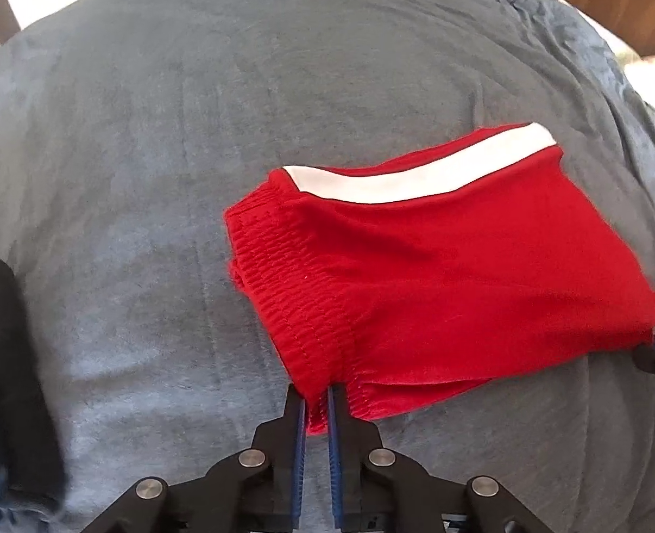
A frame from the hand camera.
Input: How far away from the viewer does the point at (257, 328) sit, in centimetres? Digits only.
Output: 16.0
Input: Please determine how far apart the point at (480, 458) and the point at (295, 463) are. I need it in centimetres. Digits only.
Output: 11.2
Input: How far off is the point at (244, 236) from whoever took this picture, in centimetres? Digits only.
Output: 14.4
